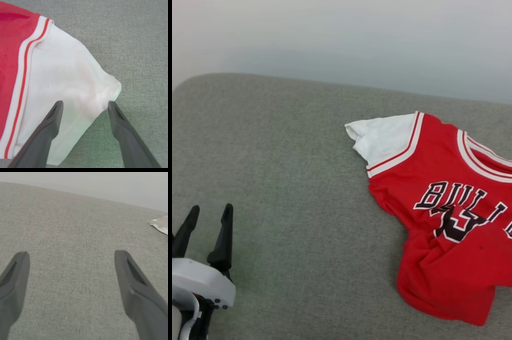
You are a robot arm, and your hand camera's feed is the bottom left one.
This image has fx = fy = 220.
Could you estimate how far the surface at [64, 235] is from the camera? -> 11.5 inches.
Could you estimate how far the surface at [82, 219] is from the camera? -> 12.8 inches.
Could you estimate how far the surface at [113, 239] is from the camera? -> 11.9 inches.
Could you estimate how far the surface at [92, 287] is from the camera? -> 9.3 inches.
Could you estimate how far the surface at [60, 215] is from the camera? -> 12.9 inches.
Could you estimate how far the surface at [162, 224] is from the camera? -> 13.3 inches.
